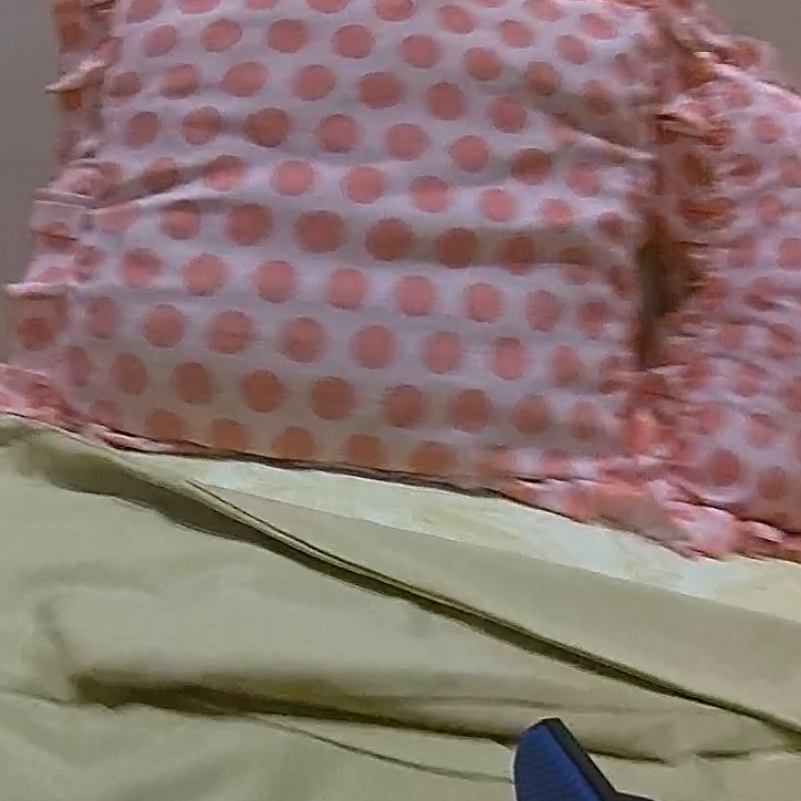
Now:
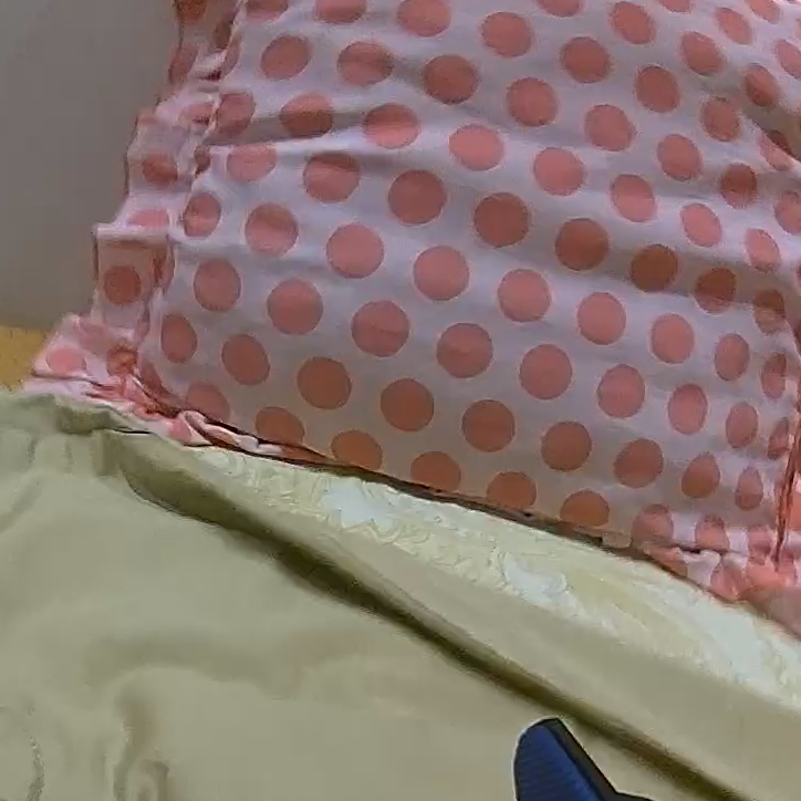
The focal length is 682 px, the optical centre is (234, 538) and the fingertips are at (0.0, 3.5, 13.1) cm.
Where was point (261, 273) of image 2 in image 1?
[135, 303]
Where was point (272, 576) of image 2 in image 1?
[158, 523]
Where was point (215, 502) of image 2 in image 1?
[109, 477]
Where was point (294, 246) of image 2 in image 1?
[158, 278]
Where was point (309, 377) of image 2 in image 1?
[181, 380]
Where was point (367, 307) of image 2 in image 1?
[219, 317]
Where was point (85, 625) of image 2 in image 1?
[15, 565]
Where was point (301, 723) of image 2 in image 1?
[194, 620]
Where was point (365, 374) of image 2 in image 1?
[225, 371]
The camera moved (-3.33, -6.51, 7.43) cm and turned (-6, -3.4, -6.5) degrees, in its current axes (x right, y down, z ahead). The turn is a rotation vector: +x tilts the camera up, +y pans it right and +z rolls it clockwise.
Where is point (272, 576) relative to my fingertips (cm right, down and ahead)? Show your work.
Match in image 1: (158, 523)
Lens distortion: small
With the camera's turn undone = (158, 523) rotated by (6, 3.4, 6.5) degrees = (204, 445)
Parallax in y = 445 − 576 = -131 px
Pixels from centre = 445 − 538 = -93 px
Depth = (focal length × move down − pixels from centre × move ahead) ÷ parallax = (682 × (-6.51) − (-93) × 7.43) ÷ (-131) = (-4439.82 − (-690.99)) ÷ (-131) = -3748.83 ÷ (-131) = 28.6 cm
Right of the camera = (x − centre x) × depth ÷ focal length = (272 − 234) × 28.6 ÷ 682 = 1.6 cm
Down from the camera = (y − centre y) × depth ÷ focal length = (576 − 538) × 28.6 ÷ 682 = 1.6 cm
From the fingertips = (right, down, depth) − fingertips = (1.6, 1.6, 28.6) − (0.0, 3.5, 13.1) = (1.6, -1.9, 15.5) cm
Would closing now pinch that exact spot? no
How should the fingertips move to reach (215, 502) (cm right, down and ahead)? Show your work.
Match in image 1: (109, 477)
Lens distortion: small
With the camera's turn undone = (109, 477) rotated by (6, 3.4, 6.5) degrees = (161, 393)
Parallax in y = 393 − 502 = -109 px
Pixels from centre = 393 − 538 = -145 px
Depth = (focal length × move down − pixels from centre × move ahead) ÷ parallax = (682 × (-6.51) − (-145) × 7.43) ÷ (-109) = (-4439.82 − (-1077.35)) ÷ (-109) = -3362.47 ÷ (-109) = 30.8 cm
Right of the camera = (x − centre x) × depth ÷ focal length = (215 − 234) × 30.8 ÷ 682 = -0.9 cm
Down from the camera = (y − centre y) × depth ÷ focal length = (502 − 538) × 30.8 ÷ 682 = -1.6 cm
From the fingertips = (right, down, depth) − fingertips = (-0.9, -1.6, 30.8) − (0.0, 3.5, 13.1) = (-0.9, -5.1, 17.7) cm
Would closing now pinch that exact spot? no
